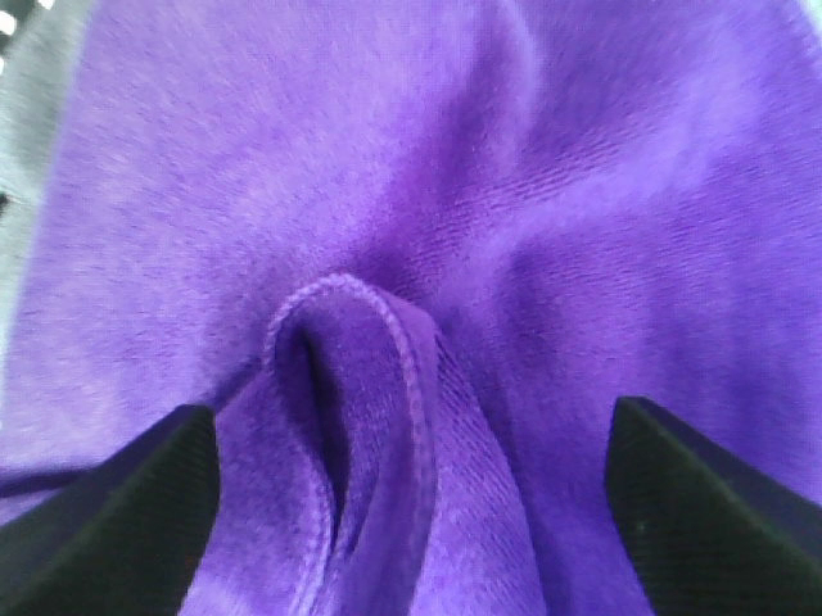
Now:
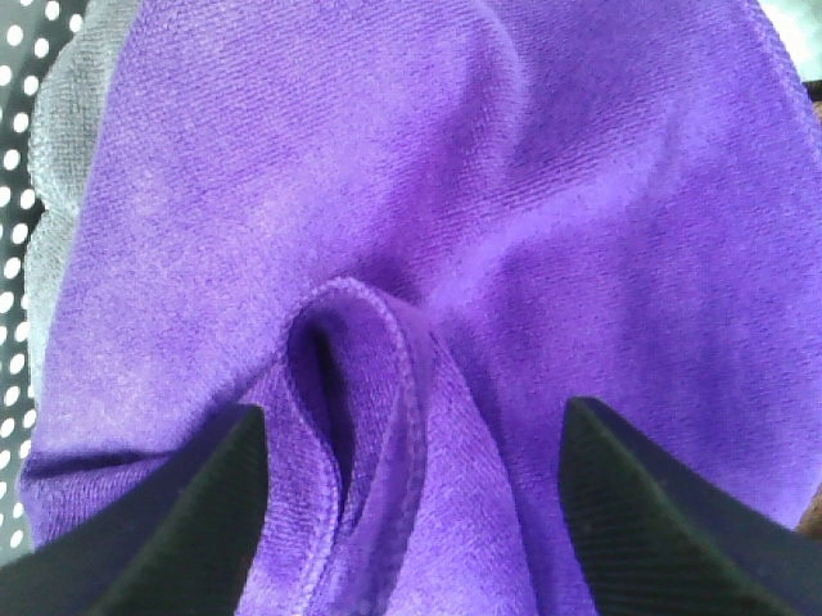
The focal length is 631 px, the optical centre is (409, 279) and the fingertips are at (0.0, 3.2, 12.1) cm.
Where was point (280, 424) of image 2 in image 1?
[266, 438]
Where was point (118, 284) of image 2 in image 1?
[85, 281]
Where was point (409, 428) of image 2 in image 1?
[415, 448]
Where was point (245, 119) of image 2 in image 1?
[229, 98]
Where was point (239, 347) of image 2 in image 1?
[221, 352]
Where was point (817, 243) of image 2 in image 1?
out of view
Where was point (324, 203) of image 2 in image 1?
[316, 192]
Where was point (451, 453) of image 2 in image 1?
[458, 471]
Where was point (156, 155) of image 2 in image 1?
[128, 137]
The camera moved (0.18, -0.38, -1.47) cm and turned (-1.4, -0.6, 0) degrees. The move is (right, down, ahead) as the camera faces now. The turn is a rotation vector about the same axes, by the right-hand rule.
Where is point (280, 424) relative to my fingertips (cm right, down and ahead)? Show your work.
Same point in image 1: (266, 438)
Lens distortion: small
Corrected for the turn = (266, 438) rotated by (1.4, 0.6, 0) degrees = (274, 421)
Parallax in x = 274 - 280 = -6 px, too small to triangulate
Estimated depth ≈ 14.8 cm
Right of the camera = (x - centre x) · depth / focal length = (280 - 409) · 14.8 / 631 = -3.0 cm
Down from the camera = (y - centre y) · depth / focal length = (424 - 279) · 14.8 / 631 = 3.4 cm
From the fingertips = (right, down, depth) - fingertips = (-3.0, 3.4, 14.8) - (0.0, 3.2, 12.1) = (-3.0, 0.2, 2.7) cm
Between the fingers? no
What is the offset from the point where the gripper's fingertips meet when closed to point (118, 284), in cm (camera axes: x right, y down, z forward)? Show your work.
Same point in image 1: (85, 281)
Lens distortion: small
Corrected for the turn = (85, 281) rotated by (1.4, 0.6, 0) degrees = (93, 266)
Parallax in x = 93 - 118 = -25 px
Pixels from centre = 93 - 409 = -316 px
Depth = (focal length · move right - pixels from centre · move ahead) / parallax = (631 · 0.18 - (-316) · (-1.47)) / (-25) = (113.58 - 464.52) / (-25) = -350.94 / (-25) = 14.0 cm
Right of the camera = (x - centre x) · depth / focal length = (118 - 409) · 14.0 / 631 = -6.5 cm
Down from the camera = (y - centre y) · depth / focal length = (284 - 279) · 14.0 / 631 = 0.1 cm
From the fingertips = (right, down, depth) - fingertips = (-6.5, 0.1, 14.0) - (0.0, 3.2, 12.1) = (-6.5, -3.1, 1.9) cm
Between the fingers? no
